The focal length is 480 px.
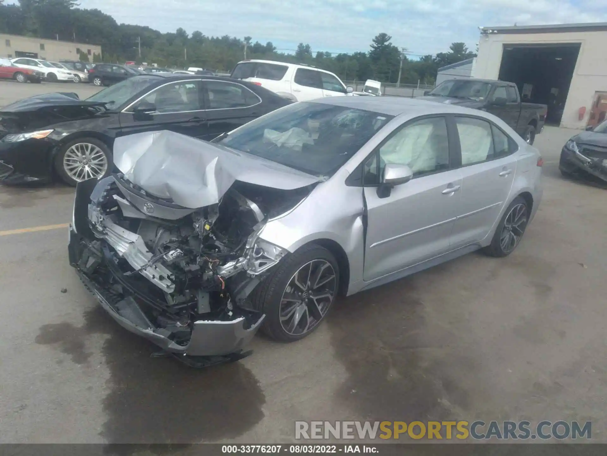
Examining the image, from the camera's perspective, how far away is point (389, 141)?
3.88 metres

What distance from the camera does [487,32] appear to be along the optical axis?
27.3 metres

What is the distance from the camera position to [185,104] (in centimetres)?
726

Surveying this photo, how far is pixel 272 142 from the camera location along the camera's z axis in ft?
13.9

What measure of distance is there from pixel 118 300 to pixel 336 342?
159 cm

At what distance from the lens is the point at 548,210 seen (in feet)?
25.6

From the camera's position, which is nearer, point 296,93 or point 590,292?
point 590,292

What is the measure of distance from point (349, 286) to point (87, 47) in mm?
81389

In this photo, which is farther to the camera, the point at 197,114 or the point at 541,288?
the point at 197,114

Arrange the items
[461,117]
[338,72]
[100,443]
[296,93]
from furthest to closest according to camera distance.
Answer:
[338,72] > [296,93] > [461,117] > [100,443]

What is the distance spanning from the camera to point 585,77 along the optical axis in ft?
80.0

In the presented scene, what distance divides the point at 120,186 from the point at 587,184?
9.87 metres

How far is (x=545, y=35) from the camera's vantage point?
2519cm

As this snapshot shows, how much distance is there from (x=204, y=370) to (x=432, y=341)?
5.80 feet

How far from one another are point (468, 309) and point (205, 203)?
2.64 meters

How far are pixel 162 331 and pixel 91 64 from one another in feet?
146

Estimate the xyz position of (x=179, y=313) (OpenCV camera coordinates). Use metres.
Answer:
(-0.77, 0.53, 3.00)

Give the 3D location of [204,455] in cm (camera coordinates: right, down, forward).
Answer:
(-52, 119, 254)

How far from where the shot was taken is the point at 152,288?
10.4ft

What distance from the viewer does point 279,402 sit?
9.75 ft

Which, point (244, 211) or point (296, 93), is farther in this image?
point (296, 93)

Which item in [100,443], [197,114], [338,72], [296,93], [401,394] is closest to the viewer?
[100,443]

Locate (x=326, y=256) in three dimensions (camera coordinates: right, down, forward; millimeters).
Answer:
(160, 205, 3418)
